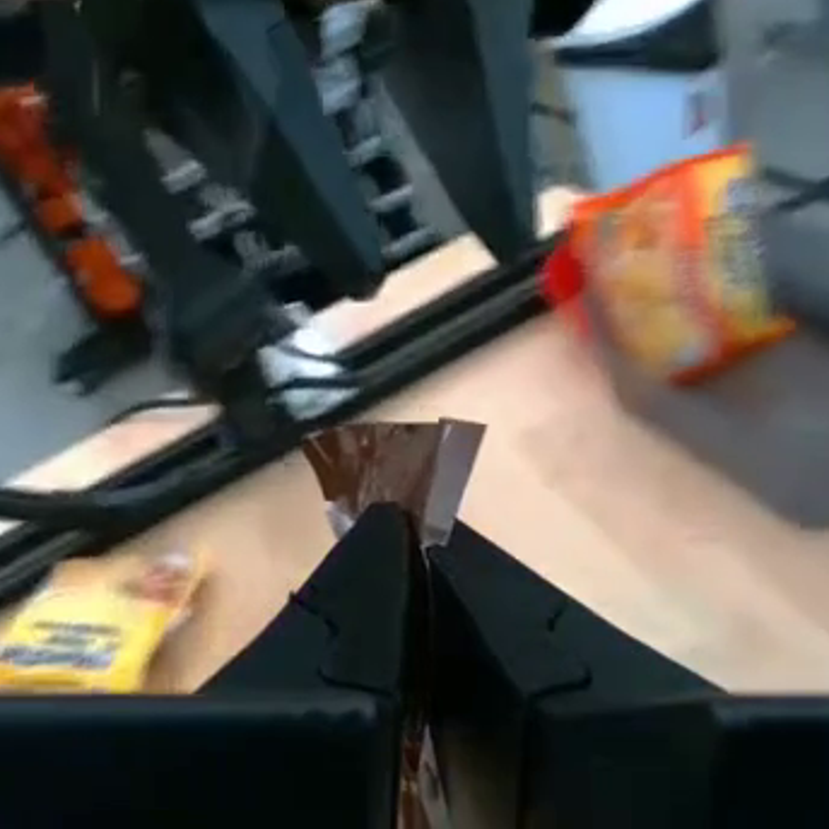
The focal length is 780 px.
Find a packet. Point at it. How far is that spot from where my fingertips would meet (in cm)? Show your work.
Where the fingertips would meet: at (402, 533), depth ≈ 10.9 cm
Packet: at (663, 234), depth ≈ 47.3 cm
Ahead = object depth - fingertip depth = 47.3 - 10.9 = 36.4 cm
Right of the fingertips ≈ 19.4 cm
Down from the fingertips ≈ -11.9 cm
Total distance = √(ahead² + right² + down²) = √(36.4² + 19.4² + (-11.9)²) = 42.9 cm
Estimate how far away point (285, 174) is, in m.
0.150
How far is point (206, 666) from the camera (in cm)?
50.0
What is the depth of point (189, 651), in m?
0.515
